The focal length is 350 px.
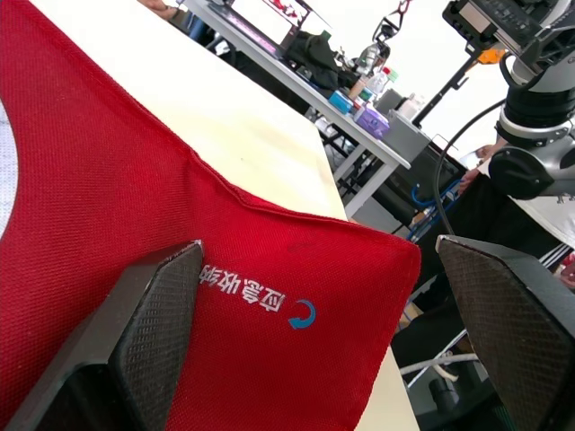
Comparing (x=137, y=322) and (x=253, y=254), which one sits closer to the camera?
(x=137, y=322)

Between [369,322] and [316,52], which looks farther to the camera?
[316,52]

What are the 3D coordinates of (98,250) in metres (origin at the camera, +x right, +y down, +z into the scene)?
(-0.048, 0.008, 0.090)

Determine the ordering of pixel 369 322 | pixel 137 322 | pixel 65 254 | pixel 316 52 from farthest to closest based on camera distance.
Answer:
pixel 316 52 → pixel 369 322 → pixel 65 254 → pixel 137 322

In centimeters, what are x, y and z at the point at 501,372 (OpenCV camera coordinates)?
(4.5, 3.2, 7.3)

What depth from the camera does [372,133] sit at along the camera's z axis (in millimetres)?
1072

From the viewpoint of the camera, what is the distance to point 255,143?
0.380 metres

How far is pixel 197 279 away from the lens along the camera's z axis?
90 millimetres

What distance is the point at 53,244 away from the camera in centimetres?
8.4

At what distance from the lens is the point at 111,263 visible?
9.0 cm

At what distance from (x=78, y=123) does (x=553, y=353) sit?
0.127 m

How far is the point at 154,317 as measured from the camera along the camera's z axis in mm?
69

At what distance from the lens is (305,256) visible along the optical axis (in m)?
0.117

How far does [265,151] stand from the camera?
381 millimetres

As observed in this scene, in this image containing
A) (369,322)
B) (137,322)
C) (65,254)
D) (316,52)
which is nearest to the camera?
(137,322)

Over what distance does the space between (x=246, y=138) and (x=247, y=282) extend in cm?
28.5

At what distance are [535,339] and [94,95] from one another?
134 millimetres

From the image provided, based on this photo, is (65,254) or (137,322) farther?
(65,254)

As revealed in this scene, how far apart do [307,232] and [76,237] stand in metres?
0.068

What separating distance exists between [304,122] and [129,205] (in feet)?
1.615

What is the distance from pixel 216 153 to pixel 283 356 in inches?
8.79

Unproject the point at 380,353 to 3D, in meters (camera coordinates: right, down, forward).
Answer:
(0.028, 0.042, 0.108)

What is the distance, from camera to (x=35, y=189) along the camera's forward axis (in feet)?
0.297
